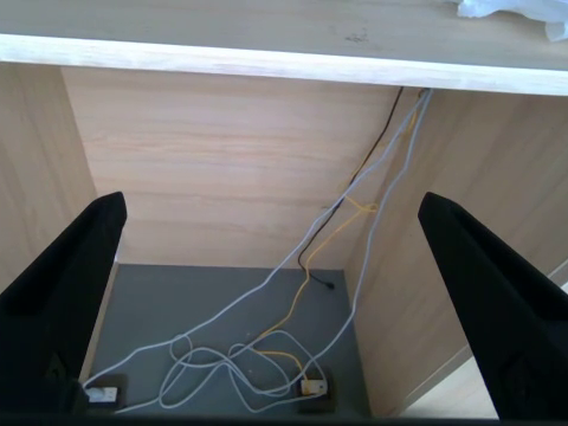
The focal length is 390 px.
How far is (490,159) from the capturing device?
71.1 cm

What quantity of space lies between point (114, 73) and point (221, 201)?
438 millimetres

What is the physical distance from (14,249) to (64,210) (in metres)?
0.202

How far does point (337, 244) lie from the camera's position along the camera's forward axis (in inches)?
50.61

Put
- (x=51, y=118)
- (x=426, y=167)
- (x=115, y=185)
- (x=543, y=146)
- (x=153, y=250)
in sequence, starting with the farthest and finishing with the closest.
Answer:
(x=153, y=250) > (x=115, y=185) > (x=426, y=167) > (x=51, y=118) > (x=543, y=146)

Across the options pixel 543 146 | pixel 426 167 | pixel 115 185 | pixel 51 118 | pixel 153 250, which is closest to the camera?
pixel 543 146

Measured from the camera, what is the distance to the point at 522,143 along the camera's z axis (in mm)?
646

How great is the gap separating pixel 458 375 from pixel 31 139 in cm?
92.0

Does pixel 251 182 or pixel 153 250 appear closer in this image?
pixel 251 182

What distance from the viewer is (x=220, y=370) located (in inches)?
44.15

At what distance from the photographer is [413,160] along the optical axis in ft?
3.119

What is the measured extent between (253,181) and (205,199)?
0.493ft

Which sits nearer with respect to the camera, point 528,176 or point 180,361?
point 528,176

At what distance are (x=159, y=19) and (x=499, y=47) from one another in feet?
0.742

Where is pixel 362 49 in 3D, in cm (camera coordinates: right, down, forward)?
(4.8, -10.2, 25.3)

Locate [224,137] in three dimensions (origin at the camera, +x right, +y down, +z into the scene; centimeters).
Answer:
(-14.6, -18.2, 96.0)

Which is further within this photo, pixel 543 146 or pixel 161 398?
pixel 161 398

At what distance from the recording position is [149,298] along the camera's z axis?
122.7 cm

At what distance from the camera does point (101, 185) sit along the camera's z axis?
1.032 metres

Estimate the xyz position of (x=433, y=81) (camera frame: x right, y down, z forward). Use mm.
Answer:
(90, -80, 250)

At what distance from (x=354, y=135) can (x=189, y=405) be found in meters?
0.837

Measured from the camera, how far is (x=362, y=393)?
1.146 m

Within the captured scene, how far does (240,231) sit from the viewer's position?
3.971 ft
